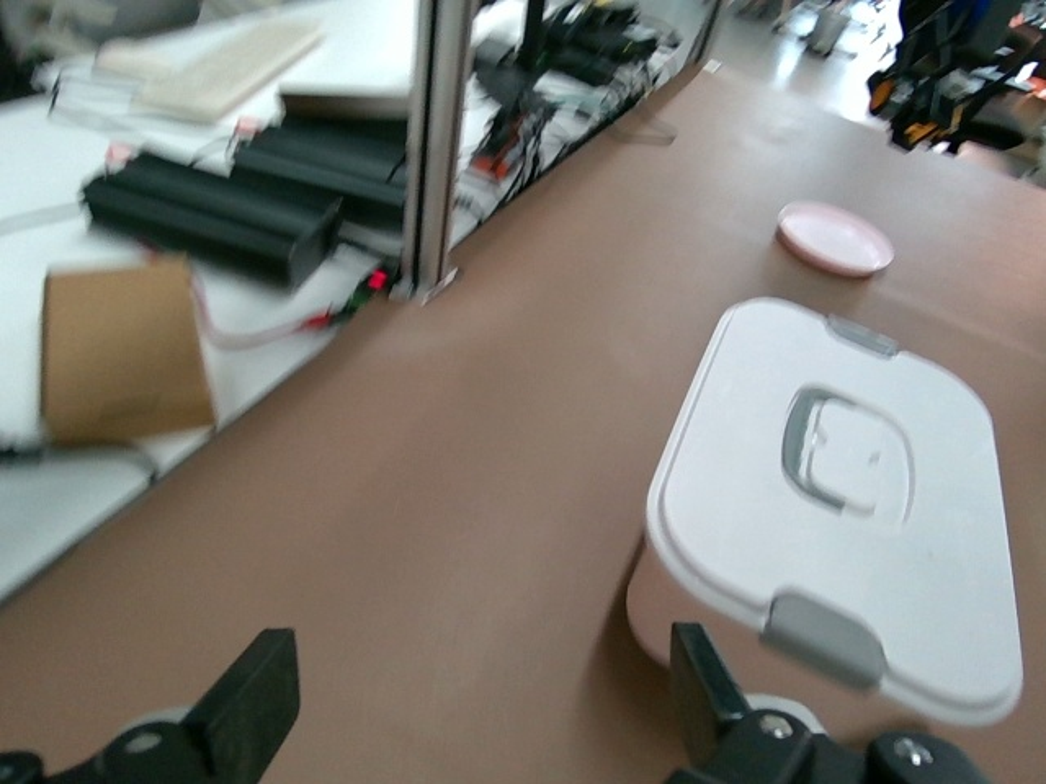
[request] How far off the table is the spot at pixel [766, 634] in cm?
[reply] 15.0 cm.
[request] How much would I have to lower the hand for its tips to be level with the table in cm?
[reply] 30.3 cm.
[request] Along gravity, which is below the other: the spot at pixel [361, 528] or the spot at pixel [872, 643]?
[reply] The spot at pixel [361, 528].
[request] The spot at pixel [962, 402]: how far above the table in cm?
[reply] 16.0 cm.
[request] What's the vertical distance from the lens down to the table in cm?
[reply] 46.4 cm.
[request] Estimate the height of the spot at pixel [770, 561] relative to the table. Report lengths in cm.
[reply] 15.8 cm.
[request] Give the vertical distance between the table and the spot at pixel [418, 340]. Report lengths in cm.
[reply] 0.0 cm.
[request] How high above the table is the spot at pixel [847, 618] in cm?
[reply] 16.0 cm.
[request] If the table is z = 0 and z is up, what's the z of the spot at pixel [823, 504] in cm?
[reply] 15.9 cm.
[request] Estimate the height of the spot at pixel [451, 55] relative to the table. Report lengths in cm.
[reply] 26.1 cm.
